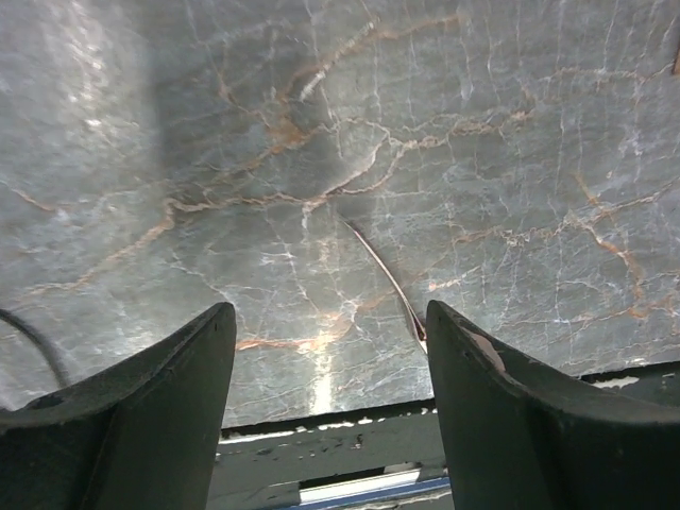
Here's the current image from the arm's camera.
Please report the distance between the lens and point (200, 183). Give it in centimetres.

Maybe 15.5 cm.

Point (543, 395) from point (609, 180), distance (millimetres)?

Looks like 155 mm.

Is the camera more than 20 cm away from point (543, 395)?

No

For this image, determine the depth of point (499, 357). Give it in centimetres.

The camera is 9.7 cm from point (499, 357).

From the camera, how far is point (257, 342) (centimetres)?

It's about 19.2 cm away.

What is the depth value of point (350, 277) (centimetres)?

18.8 cm from the camera.

